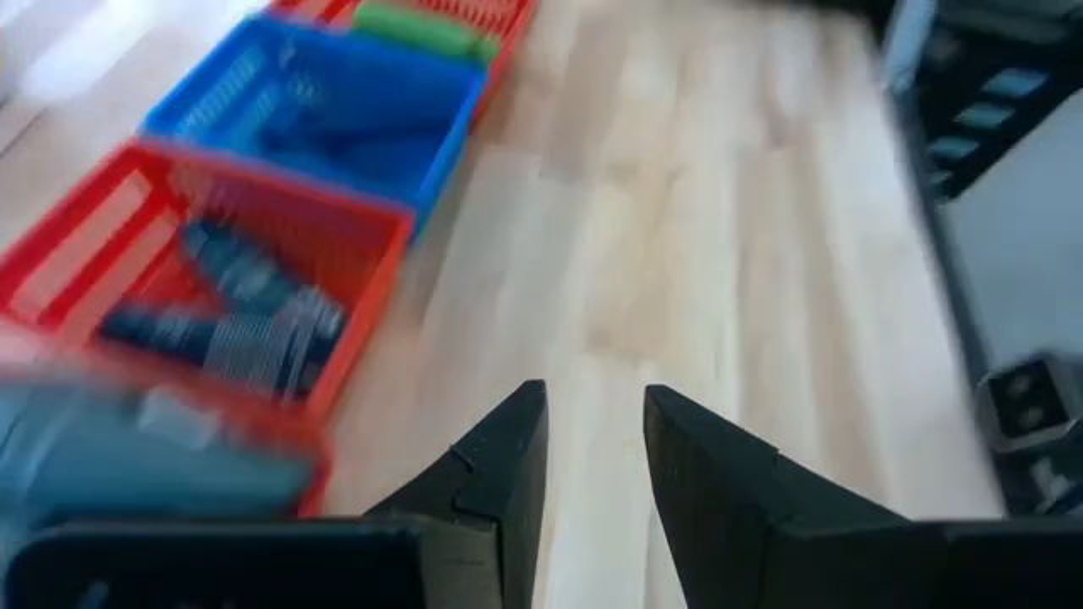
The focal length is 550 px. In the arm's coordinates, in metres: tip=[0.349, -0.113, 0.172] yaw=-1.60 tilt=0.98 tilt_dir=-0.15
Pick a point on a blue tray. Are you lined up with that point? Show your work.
Blue tray: at (332, 107)
Where the gripper would land if lowered vertically: (503, 566)
Offset right in the image ~ -0.130 m
Offset up in the image ~ 0.273 m
Image right, in the arm's axes = (cos(yaw), sin(yaw)) = (cos(-1.60), sin(-1.60)) = (-0.029, -1.000)
Image up, in the arm's axes = (-sin(yaw), cos(yaw)) = (1.000, -0.029)
Move = offset right * image right + offset up * image up = -0.130 * (-0.029, -1.000) + 0.273 * (1.000, -0.029) = (0.277, 0.122) m
New position = tip + move = (0.349, -0.113) + (0.277, 0.122) = (0.626, 0.009) m
Distance to move = sqrt(0.277**2 + 0.122**2) = 0.303 m
Lined up (within 0.02 m)? 0.303 >= 0.02, so no
